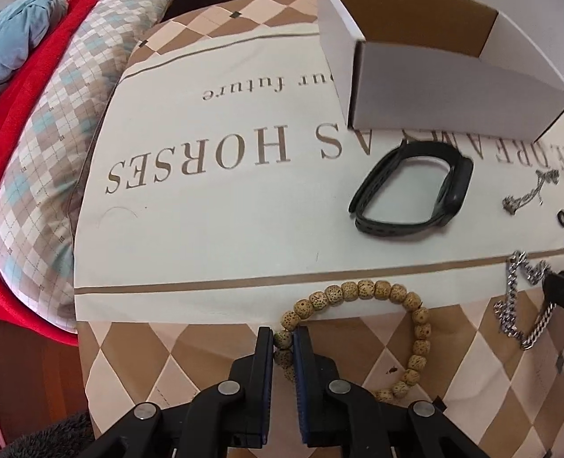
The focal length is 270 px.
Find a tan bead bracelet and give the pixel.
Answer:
(372, 293)

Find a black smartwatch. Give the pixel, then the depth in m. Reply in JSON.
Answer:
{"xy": [417, 193], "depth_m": 0.151}

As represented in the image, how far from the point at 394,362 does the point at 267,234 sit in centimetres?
10.0

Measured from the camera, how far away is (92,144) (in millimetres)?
271

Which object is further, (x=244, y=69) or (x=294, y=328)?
(x=244, y=69)

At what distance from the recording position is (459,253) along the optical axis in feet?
0.448

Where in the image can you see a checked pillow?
[57,140]

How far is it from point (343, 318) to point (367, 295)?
0.058ft

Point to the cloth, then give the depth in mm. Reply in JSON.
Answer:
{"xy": [199, 211], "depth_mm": 163}

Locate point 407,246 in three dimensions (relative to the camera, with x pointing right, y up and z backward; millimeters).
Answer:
(70, -8, -142)

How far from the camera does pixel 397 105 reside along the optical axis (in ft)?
0.474

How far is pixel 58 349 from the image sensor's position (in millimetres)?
594

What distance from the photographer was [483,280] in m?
0.129

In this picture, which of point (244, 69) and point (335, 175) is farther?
point (244, 69)

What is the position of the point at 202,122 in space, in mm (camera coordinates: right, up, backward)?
(-58, 81, -188)

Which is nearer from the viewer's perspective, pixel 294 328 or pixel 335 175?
pixel 294 328

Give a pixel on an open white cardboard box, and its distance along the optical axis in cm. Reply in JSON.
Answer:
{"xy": [434, 91], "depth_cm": 12.8}

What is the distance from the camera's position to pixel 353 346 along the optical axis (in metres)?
0.128

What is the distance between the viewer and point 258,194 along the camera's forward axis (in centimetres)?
16.2

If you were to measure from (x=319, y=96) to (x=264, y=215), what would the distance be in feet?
0.330

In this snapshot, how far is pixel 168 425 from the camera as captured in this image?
55mm

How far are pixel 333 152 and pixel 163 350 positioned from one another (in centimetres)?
15.9
